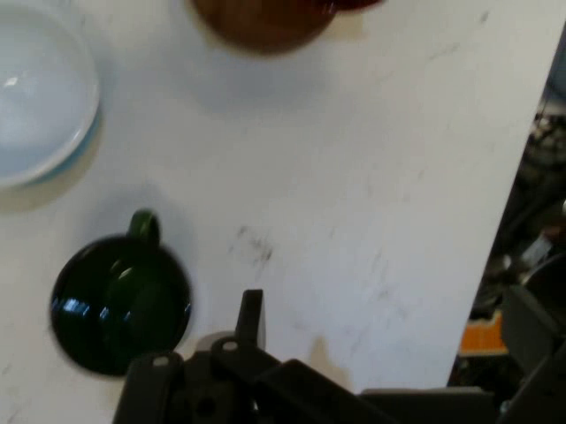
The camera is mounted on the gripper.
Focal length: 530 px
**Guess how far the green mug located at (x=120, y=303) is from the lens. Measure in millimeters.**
~392 millimeters.

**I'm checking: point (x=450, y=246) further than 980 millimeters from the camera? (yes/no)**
No.

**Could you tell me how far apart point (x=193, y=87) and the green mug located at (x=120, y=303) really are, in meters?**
~0.197 meters.

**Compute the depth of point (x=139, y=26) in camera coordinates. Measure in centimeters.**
~48.1 centimeters.

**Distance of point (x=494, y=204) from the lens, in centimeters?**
~44.9 centimeters.

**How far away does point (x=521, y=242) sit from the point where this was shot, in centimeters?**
~77.8 centimeters.

